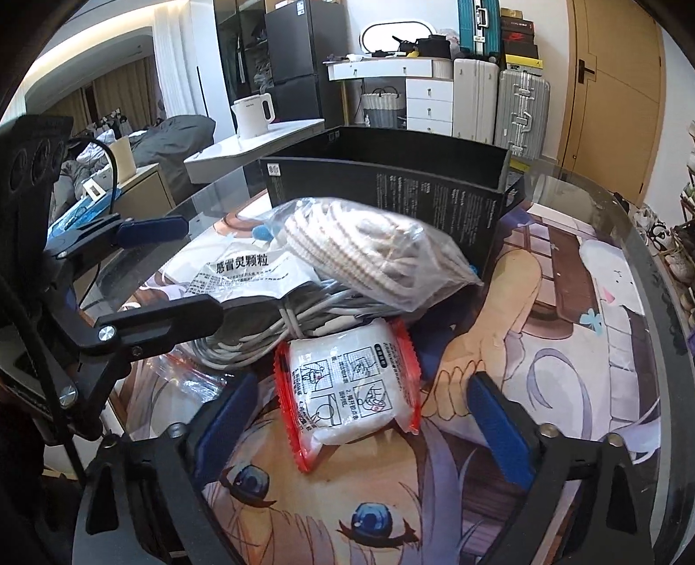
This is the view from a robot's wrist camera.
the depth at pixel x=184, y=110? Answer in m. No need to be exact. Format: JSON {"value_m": 2.46}
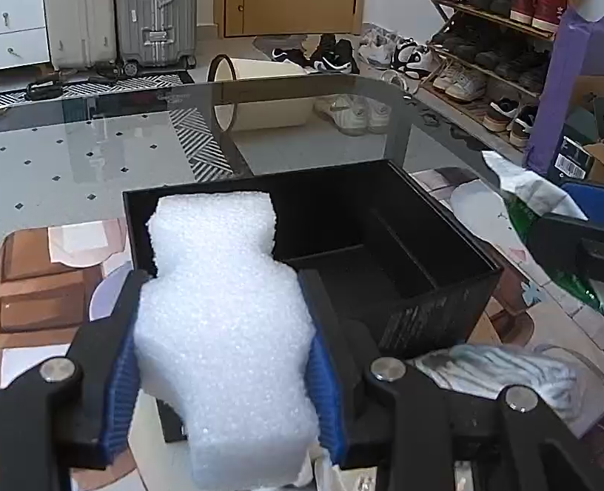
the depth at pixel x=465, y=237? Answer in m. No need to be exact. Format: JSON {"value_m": 0.24}
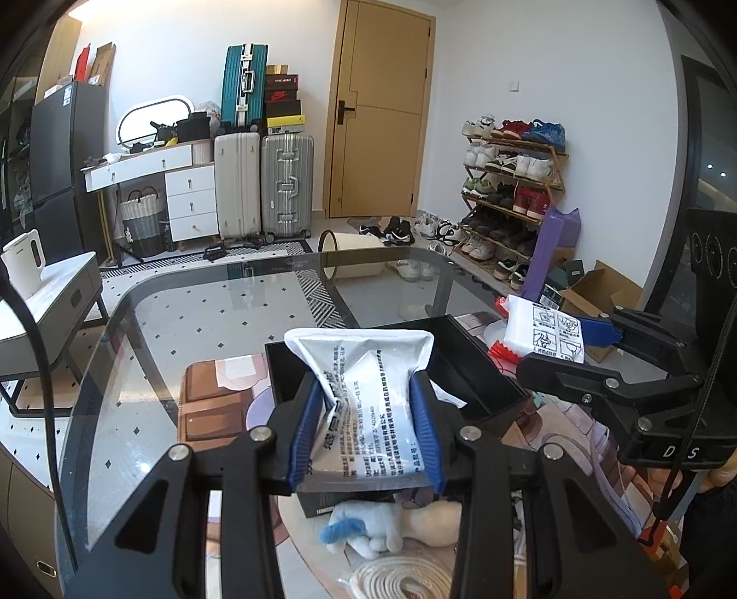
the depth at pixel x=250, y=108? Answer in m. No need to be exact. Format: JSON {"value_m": 1.33}
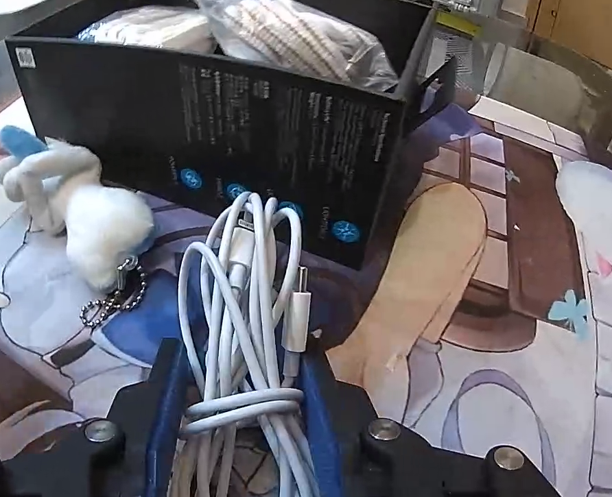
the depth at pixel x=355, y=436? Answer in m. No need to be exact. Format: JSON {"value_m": 0.08}
